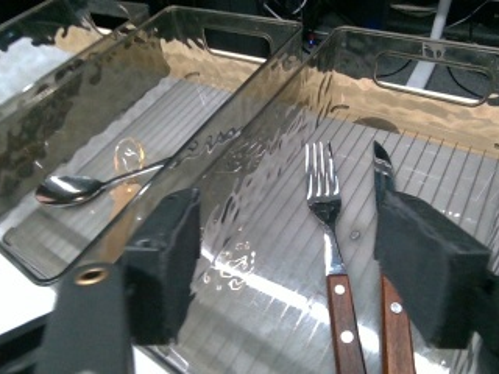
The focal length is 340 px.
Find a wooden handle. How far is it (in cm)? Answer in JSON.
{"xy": [348, 354], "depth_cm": 18.0}
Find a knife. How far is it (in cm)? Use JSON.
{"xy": [396, 337], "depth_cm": 18.0}
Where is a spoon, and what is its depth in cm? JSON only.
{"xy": [69, 190], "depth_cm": 27.8}
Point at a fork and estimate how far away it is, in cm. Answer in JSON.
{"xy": [323, 190], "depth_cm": 25.6}
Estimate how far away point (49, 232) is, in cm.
27.2
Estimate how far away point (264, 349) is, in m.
0.194
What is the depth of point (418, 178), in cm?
25.6
